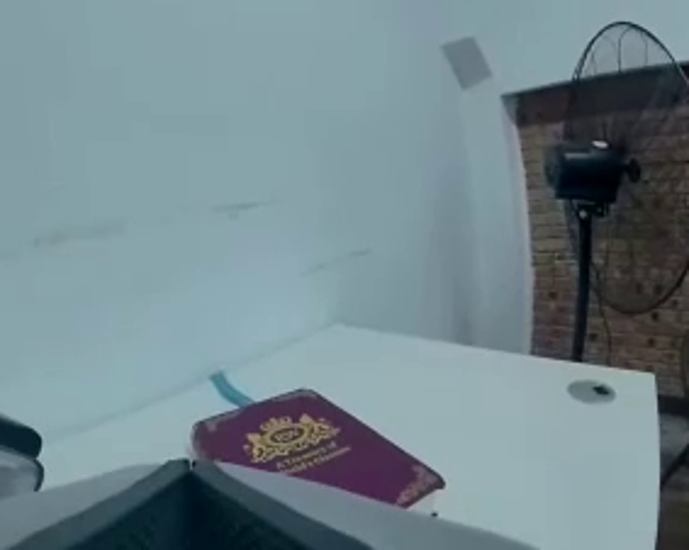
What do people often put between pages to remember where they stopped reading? A bookmark
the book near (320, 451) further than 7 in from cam Yes
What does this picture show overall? A dark purple book with gold decoration lies on a white table against a pale wall, with a black fan standing in front of a brick area on the right.
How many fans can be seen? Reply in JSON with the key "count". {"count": 1}
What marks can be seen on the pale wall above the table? The wall has a few faint, dark scuff marks running roughly sideways.
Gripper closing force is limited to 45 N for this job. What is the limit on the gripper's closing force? The gripper's closing force is limited to 45 N.
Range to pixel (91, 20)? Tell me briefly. Pixel (91, 20) has a depth from the camera of 15.9 in.
